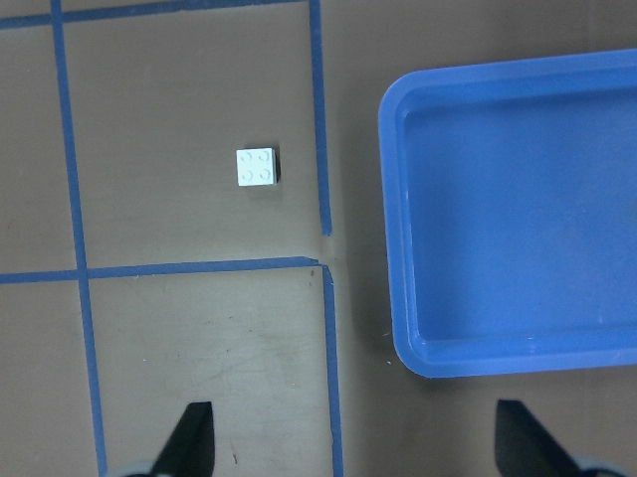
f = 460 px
Distance between end-effector fingertips and the tray located at x=399, y=229 in inches? Just the number.
10.6
